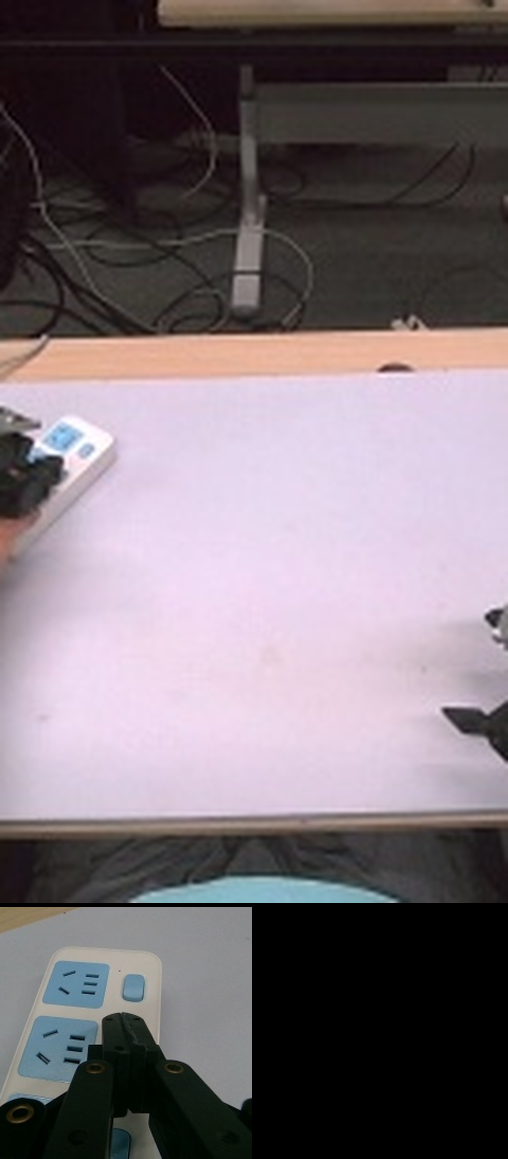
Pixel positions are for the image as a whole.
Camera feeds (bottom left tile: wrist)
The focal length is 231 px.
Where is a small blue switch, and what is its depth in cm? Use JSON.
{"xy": [132, 989], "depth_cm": 12.7}
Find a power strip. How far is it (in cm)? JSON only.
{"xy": [75, 991], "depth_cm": 13.0}
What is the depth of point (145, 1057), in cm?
7.7
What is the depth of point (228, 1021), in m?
0.148
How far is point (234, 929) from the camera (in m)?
0.191
